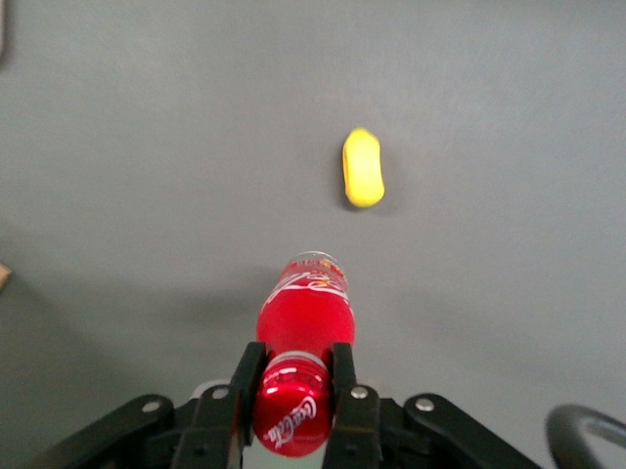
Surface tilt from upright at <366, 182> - 87 deg
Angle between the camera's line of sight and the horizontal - 82 deg
